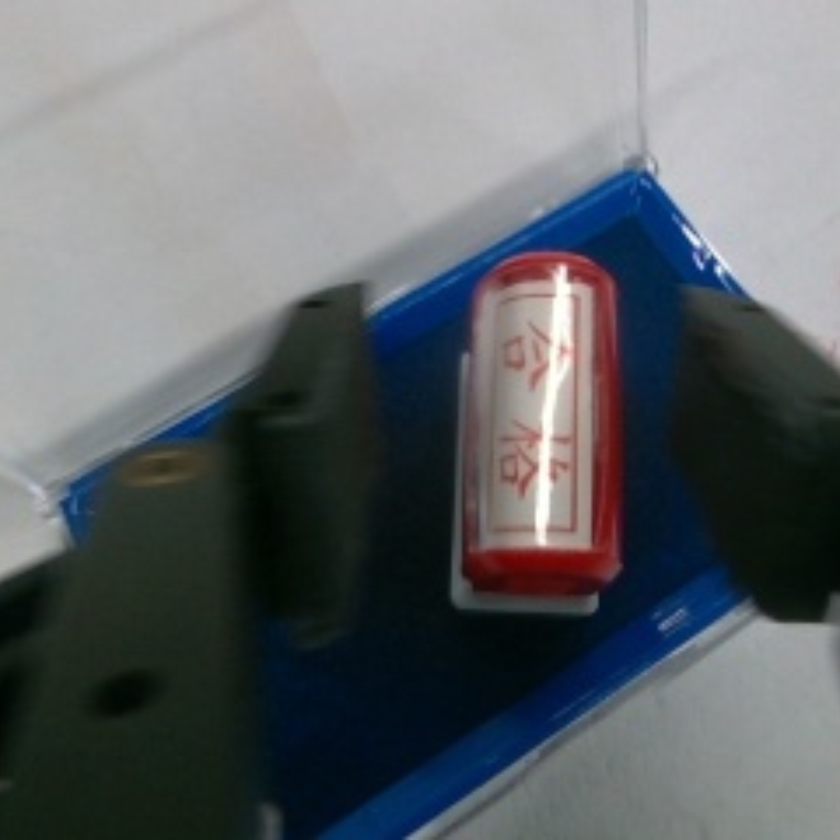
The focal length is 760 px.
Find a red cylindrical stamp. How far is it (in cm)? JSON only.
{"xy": [540, 390], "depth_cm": 10.3}
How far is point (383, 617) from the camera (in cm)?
13.3
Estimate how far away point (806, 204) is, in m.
0.175
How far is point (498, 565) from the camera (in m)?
0.100
